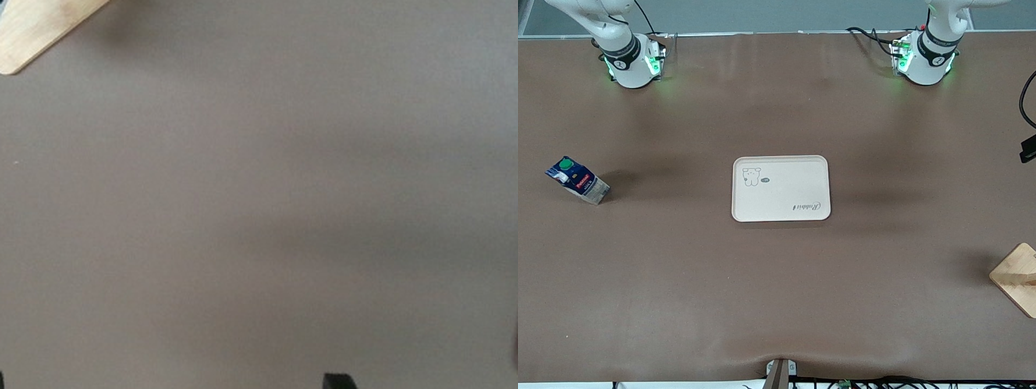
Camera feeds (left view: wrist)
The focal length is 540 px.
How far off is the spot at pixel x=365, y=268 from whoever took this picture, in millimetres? 607mm
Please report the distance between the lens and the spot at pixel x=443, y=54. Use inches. 22.3in
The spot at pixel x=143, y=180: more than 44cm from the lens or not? yes
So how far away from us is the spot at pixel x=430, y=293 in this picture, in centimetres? 61.7cm
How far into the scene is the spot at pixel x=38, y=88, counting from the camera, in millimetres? 544mm
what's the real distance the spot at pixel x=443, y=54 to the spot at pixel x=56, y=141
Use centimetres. 40.9cm
